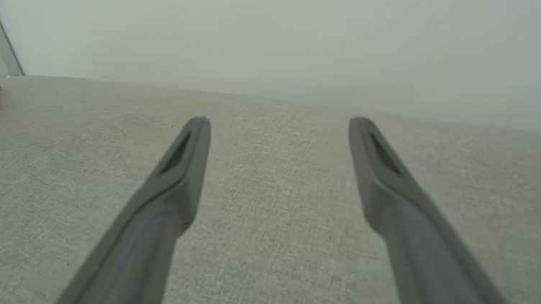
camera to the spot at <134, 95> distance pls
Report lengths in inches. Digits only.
16.7
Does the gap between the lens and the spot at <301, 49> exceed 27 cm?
Yep.
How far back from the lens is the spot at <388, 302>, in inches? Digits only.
6.9
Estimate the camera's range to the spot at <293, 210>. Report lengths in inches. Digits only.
9.0
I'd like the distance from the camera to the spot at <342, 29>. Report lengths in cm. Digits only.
49.5
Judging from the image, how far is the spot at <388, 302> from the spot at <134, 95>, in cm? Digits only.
36.3
